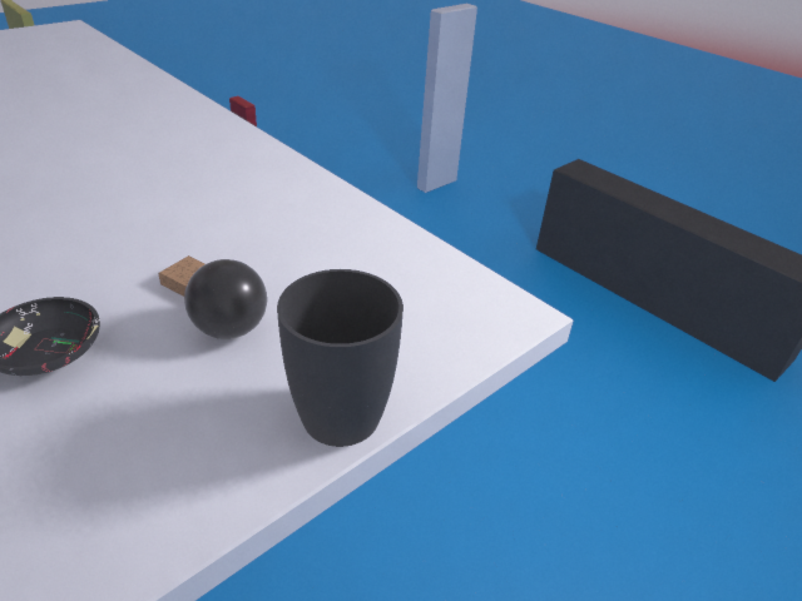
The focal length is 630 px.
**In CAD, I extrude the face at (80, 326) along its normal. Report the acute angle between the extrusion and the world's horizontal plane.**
around 56°

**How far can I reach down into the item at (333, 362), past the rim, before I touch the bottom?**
around 101 mm

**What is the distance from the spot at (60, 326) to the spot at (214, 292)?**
around 148 mm

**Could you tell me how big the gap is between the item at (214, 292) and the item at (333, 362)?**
around 68 mm

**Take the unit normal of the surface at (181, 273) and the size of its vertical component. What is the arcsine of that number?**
around 90°

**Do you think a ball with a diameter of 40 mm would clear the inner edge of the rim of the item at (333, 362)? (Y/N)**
Y

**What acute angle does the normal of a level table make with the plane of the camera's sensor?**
around 38°

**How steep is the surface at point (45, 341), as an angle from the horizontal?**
around 0°

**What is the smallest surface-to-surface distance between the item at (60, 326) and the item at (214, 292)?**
around 68 mm

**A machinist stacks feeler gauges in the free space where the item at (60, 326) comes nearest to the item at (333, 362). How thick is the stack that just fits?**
around 168 mm

